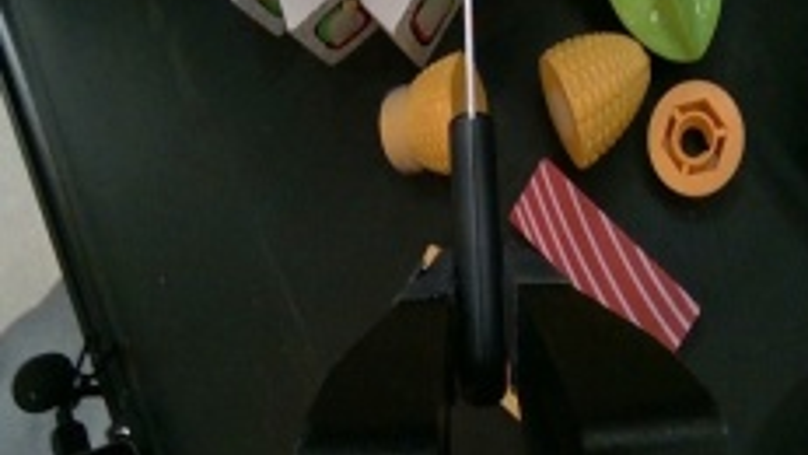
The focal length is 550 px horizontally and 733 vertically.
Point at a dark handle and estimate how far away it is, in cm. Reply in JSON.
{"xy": [477, 253], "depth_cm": 12.2}
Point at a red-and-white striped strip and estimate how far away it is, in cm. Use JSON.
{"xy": [571, 229], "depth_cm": 22.5}
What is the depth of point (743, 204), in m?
0.214
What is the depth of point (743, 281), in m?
0.211
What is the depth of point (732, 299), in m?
0.211
